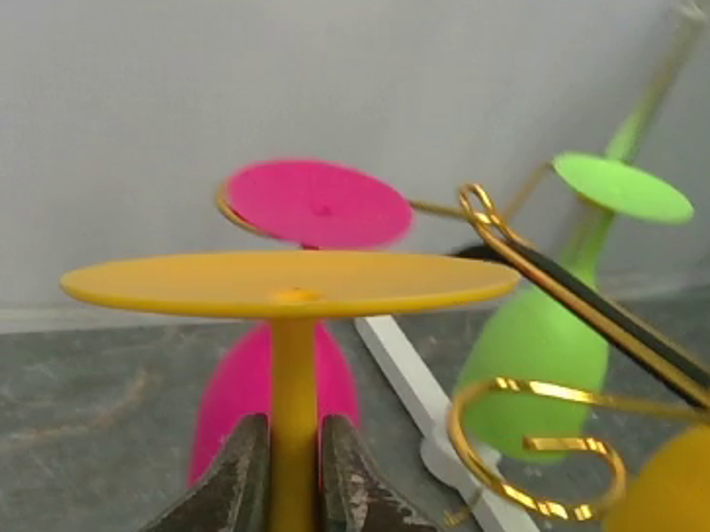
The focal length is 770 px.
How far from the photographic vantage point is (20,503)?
48.3cm

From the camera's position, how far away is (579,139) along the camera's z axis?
0.72m

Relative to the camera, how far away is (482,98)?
65.5 centimetres

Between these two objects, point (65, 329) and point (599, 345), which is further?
point (65, 329)

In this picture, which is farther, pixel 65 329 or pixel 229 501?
pixel 65 329

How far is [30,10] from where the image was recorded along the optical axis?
1.638ft

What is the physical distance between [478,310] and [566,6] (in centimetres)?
30.2

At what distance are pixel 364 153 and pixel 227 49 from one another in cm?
14.6

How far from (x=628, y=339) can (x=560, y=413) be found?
0.16m

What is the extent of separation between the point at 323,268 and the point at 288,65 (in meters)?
0.46

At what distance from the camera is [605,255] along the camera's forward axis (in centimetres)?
84.5

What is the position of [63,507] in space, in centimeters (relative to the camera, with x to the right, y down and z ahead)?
(-19.6, 16.2, 48.9)

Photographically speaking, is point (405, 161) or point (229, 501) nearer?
point (229, 501)

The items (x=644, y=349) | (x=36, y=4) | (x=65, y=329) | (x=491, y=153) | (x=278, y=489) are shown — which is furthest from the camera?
(x=491, y=153)

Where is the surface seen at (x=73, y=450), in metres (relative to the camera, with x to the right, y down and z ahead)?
(-0.204, 0.133, 0.531)

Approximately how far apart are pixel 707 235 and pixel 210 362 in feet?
1.97

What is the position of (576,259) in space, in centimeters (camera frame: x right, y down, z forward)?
(12.4, -0.3, 43.9)

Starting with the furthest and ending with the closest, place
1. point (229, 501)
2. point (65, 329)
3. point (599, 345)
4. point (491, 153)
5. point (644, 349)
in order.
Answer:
point (491, 153), point (65, 329), point (599, 345), point (644, 349), point (229, 501)

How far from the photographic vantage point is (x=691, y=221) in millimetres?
878

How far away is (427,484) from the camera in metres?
0.58

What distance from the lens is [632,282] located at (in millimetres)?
890

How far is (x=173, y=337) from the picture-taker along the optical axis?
2.151ft

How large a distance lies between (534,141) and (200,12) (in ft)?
1.05
